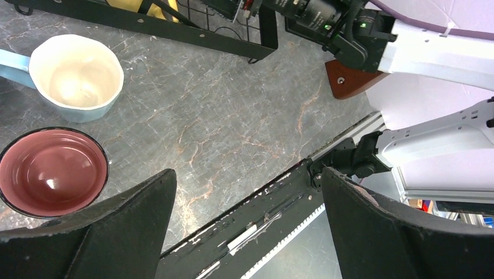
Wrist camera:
How far in front of the end effector tip, along its axis, is the pink cup at (52, 173)? Use a full sentence.
Along where the gripper points, the separation between its tips and the pink cup at (52, 173) is 0.092 metres.
what sideways move puts the gripper in line with the light blue cup at (75, 78)? Use a full sentence.
The left/right displacement of the light blue cup at (75, 78) relative to the tool tip is 0.236 metres left.
How far sideways must you move the gripper to be aligned with the pink cup at (52, 173)? Use a full sentence.
The lateral offset of the pink cup at (52, 173) from the gripper fingertips is 0.253 metres left.
How much does the wrist need to advance for the fingertips to be even with the light blue cup at (75, 78)? Use a full sentence.
Depth-wise, along the approach, the light blue cup at (75, 78) lies in front of the fingers by 0.203 metres.
